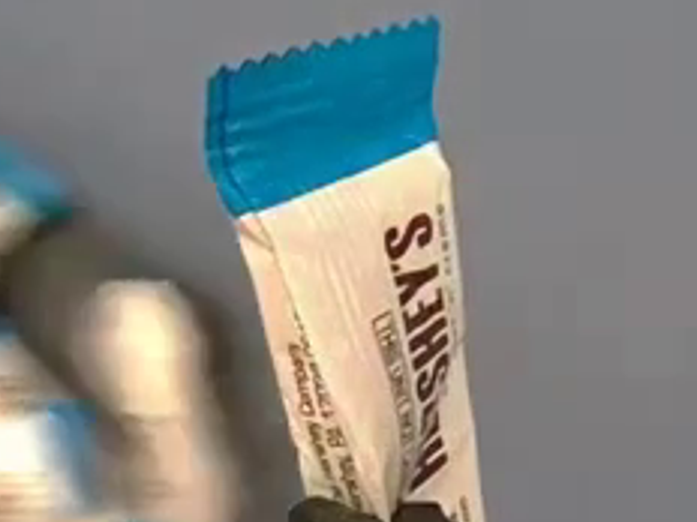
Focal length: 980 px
The slim blue-and-white candy bar located at (319, 142), length end to end?
4.6 cm
What depth would a depth sensor at the camera report for the slim blue-and-white candy bar located at (319, 142)?
8.6 cm
